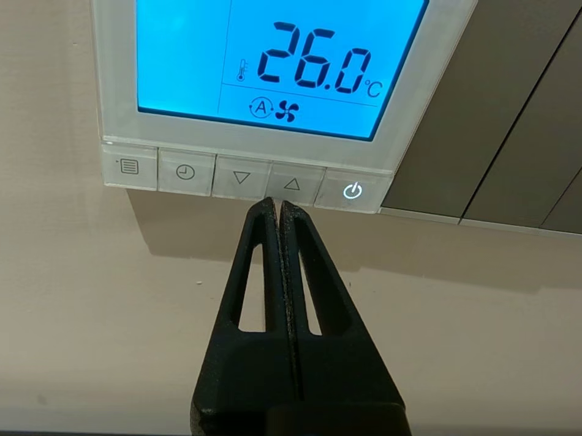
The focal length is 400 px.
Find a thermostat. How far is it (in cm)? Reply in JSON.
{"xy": [267, 92], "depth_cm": 10.3}
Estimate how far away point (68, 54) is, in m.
0.110
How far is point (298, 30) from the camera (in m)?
0.094
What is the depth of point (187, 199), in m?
0.143
